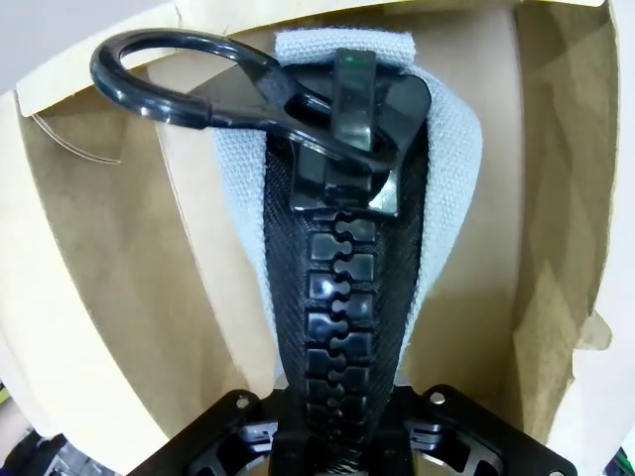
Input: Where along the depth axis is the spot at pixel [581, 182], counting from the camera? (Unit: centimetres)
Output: Looks like 9.6 cm.
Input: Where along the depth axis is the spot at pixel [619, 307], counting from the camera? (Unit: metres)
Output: I'd estimate 0.175 m.
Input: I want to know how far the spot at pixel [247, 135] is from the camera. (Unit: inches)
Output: The camera is 2.7 in from the spot at pixel [247, 135].
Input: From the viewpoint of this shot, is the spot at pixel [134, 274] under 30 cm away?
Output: yes
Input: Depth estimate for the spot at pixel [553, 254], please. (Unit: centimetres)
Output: Approximately 12.7 cm.
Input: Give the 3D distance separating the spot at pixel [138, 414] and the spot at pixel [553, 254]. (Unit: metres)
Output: It comes to 0.200 m.
